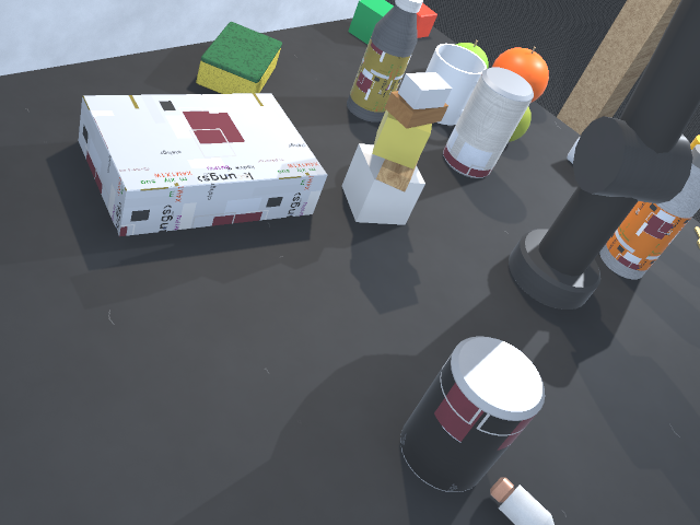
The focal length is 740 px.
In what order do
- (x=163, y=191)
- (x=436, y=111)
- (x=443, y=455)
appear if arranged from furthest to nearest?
1. (x=436, y=111)
2. (x=163, y=191)
3. (x=443, y=455)

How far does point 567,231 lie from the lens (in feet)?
2.474

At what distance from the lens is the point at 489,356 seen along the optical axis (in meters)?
0.544

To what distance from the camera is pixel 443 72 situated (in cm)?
94.9

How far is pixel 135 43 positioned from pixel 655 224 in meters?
0.672

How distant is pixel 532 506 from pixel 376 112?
53.2 cm

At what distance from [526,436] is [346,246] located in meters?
0.253

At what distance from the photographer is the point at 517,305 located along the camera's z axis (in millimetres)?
773

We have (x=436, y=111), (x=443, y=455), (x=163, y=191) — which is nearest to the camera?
(x=443, y=455)

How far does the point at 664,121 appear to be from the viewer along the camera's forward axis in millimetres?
662

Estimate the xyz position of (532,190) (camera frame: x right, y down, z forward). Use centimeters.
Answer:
(23.2, -9.1, 94.5)

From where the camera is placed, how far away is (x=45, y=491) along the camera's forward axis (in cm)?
48.3

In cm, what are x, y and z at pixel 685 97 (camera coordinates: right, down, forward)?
(29.3, -14.4, 64.9)

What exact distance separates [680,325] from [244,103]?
54.4 cm

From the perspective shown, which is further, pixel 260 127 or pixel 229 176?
pixel 260 127

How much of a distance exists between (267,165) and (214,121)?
75 millimetres

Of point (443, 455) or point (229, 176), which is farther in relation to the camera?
point (229, 176)

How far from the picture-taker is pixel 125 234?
66.3 cm

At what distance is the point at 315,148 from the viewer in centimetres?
85.8

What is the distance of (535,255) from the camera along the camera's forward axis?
785 millimetres

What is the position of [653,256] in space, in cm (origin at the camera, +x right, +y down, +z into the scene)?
(34.8, -0.7, 85.1)

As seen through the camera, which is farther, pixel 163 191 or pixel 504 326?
pixel 504 326

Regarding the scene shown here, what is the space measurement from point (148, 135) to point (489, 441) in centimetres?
40.9
